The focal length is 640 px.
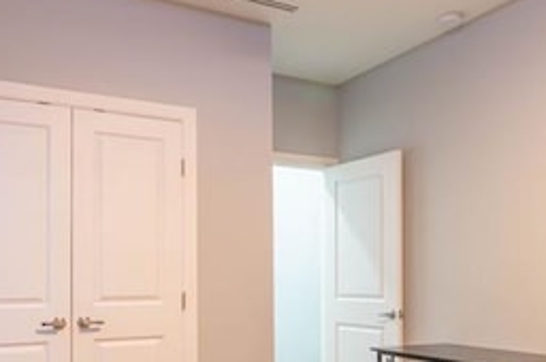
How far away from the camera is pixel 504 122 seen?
3757mm

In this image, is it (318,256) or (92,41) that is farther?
(318,256)

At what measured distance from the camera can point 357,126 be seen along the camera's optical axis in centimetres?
495

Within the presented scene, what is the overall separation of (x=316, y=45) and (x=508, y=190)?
1.60 metres

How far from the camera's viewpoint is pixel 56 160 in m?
3.30

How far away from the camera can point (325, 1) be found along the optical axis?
376 centimetres

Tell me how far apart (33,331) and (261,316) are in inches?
52.0

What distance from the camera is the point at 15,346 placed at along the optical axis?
3.07 meters

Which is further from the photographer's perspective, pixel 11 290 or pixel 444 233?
pixel 444 233

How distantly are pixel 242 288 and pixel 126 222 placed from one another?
2.61 feet

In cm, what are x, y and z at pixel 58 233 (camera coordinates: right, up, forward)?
(-110, -28, 325)

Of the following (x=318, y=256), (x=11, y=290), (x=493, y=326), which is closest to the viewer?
(x=11, y=290)

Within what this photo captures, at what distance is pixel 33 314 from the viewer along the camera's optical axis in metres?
3.13

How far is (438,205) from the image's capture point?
4.16m

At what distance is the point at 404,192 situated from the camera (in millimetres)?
4419

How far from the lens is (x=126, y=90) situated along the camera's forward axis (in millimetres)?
3575

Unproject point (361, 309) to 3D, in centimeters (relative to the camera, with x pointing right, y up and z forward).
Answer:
(64, -95, 455)

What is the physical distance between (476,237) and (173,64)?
6.76ft

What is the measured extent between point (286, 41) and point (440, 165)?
129 centimetres

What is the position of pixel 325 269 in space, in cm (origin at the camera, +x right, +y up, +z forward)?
(41, -71, 496)

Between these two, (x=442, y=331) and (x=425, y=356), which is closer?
(x=425, y=356)

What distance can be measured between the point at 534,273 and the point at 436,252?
2.54 feet

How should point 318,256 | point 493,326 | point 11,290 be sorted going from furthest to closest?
point 318,256, point 493,326, point 11,290
